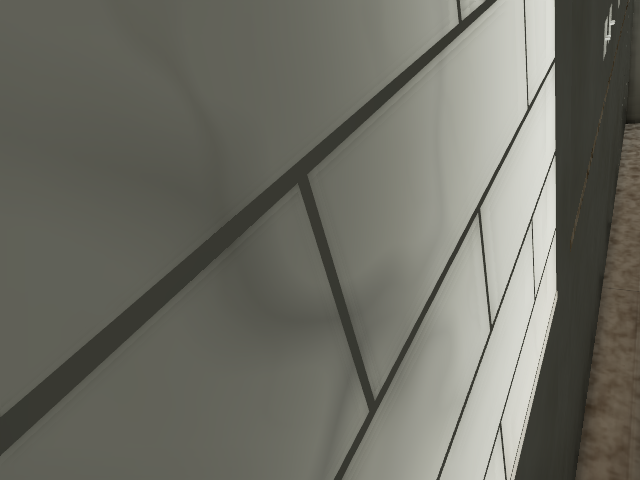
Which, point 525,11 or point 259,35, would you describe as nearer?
point 259,35

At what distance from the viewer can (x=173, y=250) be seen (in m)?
0.094

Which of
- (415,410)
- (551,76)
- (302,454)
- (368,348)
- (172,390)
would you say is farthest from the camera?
(551,76)

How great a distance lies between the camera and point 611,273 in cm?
189.5

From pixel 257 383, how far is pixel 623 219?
247.7 cm

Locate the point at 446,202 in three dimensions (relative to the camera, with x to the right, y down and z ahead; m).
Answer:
(0.061, -0.018, 0.230)

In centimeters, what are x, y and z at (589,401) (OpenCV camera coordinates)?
(83.2, 49.8, 146.3)

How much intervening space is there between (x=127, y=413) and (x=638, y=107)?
3.481 m

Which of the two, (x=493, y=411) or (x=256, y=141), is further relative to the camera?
(x=493, y=411)

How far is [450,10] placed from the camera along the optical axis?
0.215 m

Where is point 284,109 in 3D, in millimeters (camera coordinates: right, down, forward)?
(-9, -33, 120)

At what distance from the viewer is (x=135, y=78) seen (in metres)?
0.084

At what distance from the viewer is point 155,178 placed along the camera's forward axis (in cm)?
8.9

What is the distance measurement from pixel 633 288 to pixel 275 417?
81.29 inches

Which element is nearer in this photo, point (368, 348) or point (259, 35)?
point (259, 35)

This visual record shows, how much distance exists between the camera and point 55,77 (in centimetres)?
7.3

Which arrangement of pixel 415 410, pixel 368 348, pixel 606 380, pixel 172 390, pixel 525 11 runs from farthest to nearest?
pixel 606 380
pixel 525 11
pixel 415 410
pixel 368 348
pixel 172 390

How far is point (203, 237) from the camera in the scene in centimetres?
10.1

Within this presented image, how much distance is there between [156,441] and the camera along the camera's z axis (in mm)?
94

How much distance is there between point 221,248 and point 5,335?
4.5cm

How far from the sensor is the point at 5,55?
67 millimetres

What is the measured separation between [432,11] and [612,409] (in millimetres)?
1599

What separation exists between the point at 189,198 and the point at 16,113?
3.4cm
